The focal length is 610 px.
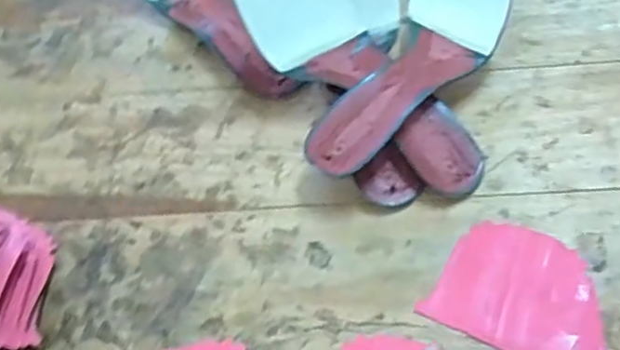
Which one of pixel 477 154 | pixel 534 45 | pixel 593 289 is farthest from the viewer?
pixel 534 45

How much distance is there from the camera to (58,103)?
574 millimetres

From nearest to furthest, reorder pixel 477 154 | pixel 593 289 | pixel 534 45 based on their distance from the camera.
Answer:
1. pixel 593 289
2. pixel 477 154
3. pixel 534 45

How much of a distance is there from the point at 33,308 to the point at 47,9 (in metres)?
0.33

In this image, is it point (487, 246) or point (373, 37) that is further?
point (373, 37)

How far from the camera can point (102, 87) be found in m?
0.58

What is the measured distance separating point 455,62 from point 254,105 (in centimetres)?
17.3

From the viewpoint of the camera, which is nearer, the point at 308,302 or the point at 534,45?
the point at 308,302

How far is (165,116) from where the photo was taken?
0.54 meters

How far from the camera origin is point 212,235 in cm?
47.5

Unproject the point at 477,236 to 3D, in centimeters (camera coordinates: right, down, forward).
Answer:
(12.0, 4.5, 42.9)

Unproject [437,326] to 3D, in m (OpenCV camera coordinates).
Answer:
(0.085, 0.101, 0.403)

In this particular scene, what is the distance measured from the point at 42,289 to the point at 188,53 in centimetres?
23.7

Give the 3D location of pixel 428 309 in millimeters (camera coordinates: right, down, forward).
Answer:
(81, 91, 410)

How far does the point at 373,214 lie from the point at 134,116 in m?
0.23

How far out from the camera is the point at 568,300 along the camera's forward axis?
39.2 cm

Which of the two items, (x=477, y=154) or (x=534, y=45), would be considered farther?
(x=534, y=45)

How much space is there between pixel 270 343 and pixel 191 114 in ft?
0.71

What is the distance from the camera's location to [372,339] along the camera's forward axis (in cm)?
40.9

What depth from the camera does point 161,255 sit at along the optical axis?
475 mm

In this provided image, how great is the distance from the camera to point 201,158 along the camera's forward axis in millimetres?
514

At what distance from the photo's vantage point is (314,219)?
46.5 cm

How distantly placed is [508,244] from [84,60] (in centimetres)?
41.6
